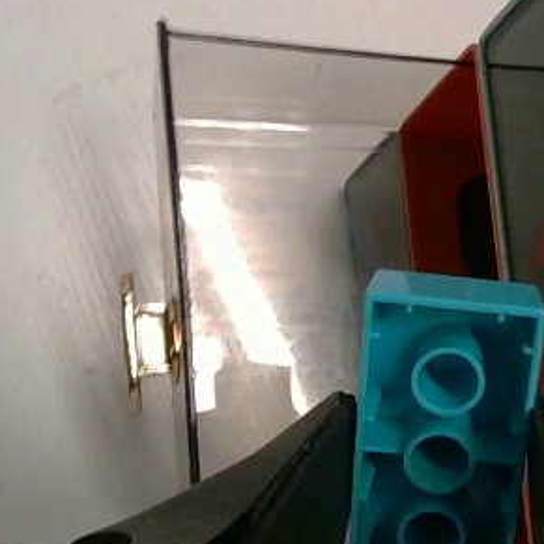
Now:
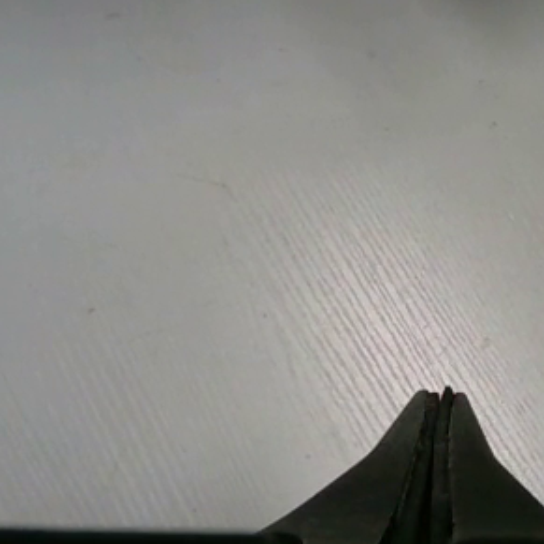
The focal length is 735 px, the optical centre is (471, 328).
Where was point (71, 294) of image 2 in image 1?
out of view
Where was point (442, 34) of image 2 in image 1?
[107, 456]
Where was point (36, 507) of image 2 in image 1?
out of view
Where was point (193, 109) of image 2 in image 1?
out of view
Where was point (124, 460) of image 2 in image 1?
out of view
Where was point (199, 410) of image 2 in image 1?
out of view
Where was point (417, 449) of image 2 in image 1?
on the gripper
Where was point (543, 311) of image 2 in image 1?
out of view
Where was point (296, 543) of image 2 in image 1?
on the gripper
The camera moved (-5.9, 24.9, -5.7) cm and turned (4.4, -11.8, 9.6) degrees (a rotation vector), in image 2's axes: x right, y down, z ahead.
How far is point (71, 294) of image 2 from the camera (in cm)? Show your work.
In image 1: out of view, so can't triangulate
Estimated depth ~ 31.1 cm
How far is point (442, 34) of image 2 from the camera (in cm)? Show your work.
In image 1: (107, 456)
Lens distortion: small
Corrected for the turn = (107, 456) rotated by (-4.4, 11.8, -9.6) degrees = (304, 547)
Parallax in y = 547 - 34 = 513 px
Pixels from centre = 547 - 328 = 219 px
Depth = (focal length * move down - pixels from centre * move ahead) / parallax = (735 * 24.9 - 219 * (-5.7)) / 513 = (18301.5 - (-1248.3)) / 513 = 19549.8 / 513 = 38.1 cm
